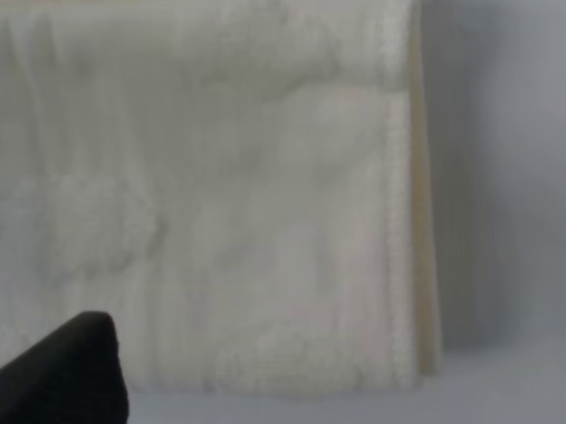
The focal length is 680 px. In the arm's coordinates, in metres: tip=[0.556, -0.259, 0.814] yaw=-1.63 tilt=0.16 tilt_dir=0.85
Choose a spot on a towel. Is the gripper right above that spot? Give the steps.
Towel: at (214, 183)
Going straight down, the gripper lands at: (392, 190)
Gap right in the picture ≈ -0.053 m
Gap up in the picture ≈ -0.003 m
Picture right, in the arm's axes = (cos(yaw), sin(yaw)) = (cos(-1.63), sin(-1.63)) = (-0.059, -0.998)
Picture up, in the arm's axes = (-sin(yaw), cos(yaw)) = (0.998, -0.059)
Move = gap right · picture right + gap up · picture up = -0.053 · (-0.059, -0.998) + (-0.003) · (0.998, -0.059) = (0.000, 0.053) m
Goal = tip + move = (0.556, -0.259) + (0.000, 0.053) = (0.556, -0.206) m
Distance to move = √(0.000² + 0.053²) = 0.053 m
Lined up (within 0.02 m)? 0.053 ≥ 0.02, so no
